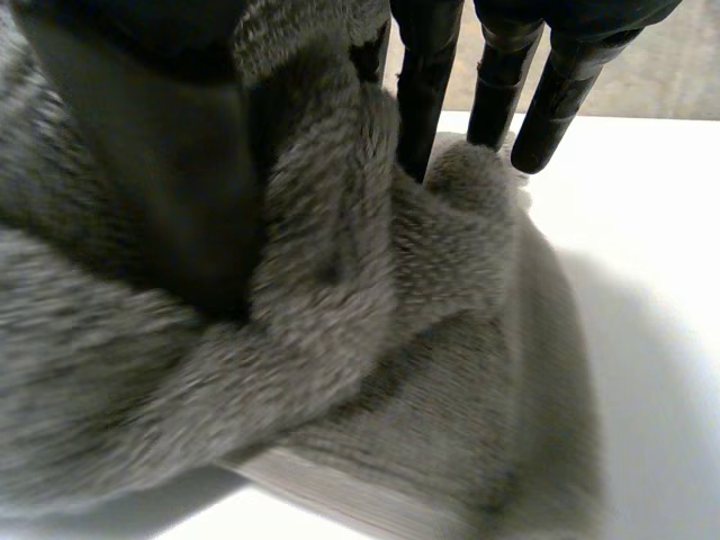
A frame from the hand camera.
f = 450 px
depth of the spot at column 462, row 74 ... 27 inches
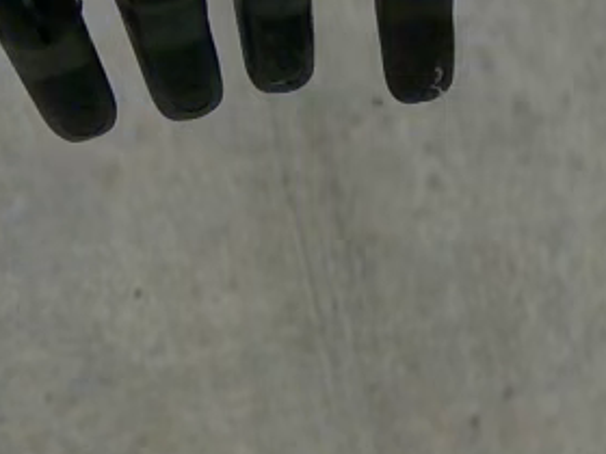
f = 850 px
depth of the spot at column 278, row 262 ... 26 inches
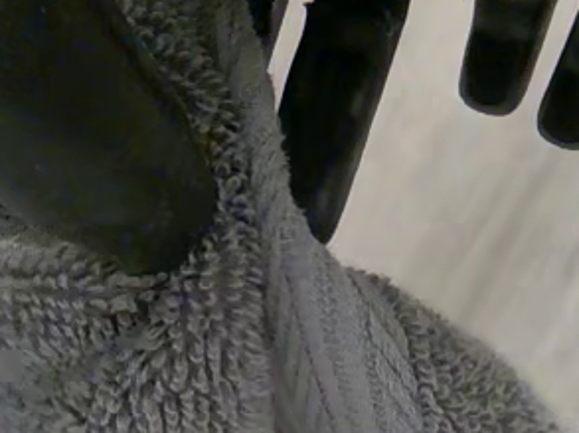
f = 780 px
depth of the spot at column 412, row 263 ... 27 inches
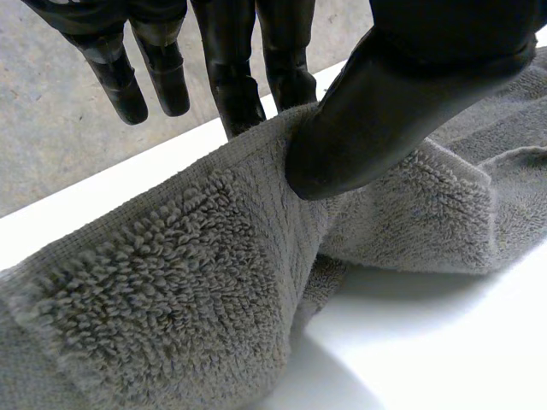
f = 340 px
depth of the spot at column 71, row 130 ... 23 inches
